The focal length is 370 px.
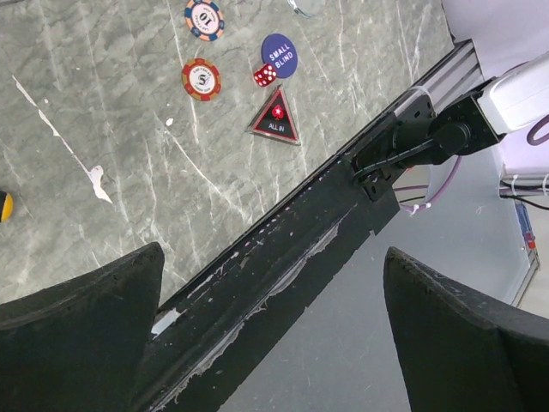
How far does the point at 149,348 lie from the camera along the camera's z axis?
34.0 cm

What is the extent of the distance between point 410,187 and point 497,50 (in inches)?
12.52

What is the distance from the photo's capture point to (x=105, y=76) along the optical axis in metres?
0.314

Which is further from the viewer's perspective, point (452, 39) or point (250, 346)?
point (452, 39)

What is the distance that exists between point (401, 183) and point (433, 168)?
8.8cm

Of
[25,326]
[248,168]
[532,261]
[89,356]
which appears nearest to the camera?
[25,326]

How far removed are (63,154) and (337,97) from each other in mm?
315

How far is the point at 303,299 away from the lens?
0.438 metres

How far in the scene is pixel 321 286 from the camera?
1.493 ft

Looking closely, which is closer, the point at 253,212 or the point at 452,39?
the point at 253,212

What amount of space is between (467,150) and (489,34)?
0.349m

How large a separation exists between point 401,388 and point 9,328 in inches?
23.98

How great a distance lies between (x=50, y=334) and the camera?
79 millimetres

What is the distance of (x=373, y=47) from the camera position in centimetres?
50.5

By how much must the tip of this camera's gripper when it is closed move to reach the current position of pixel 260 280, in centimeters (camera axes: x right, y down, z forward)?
(-1.5, 6.3, 25.7)

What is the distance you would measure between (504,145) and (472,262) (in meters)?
0.249

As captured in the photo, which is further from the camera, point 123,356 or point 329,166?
point 329,166

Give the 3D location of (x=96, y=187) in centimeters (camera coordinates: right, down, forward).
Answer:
(-14.8, -1.5, 31.2)

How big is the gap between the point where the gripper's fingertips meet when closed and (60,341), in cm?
8.2

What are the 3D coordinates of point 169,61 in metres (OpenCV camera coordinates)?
(-0.096, -0.133, 0.344)

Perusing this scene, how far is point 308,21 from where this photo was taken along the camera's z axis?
1.433 feet

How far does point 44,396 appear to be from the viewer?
7.8cm

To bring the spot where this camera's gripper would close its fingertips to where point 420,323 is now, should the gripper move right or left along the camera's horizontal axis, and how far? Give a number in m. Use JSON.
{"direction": "right", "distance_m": 0.043}

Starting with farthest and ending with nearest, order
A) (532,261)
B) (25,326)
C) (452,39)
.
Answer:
(532,261), (452,39), (25,326)

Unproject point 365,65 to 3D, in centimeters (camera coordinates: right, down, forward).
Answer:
(12.4, -19.0, 49.7)

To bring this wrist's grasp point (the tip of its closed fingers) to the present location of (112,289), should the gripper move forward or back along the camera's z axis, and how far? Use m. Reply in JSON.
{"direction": "back", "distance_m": 0.042}

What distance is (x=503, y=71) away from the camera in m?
0.652
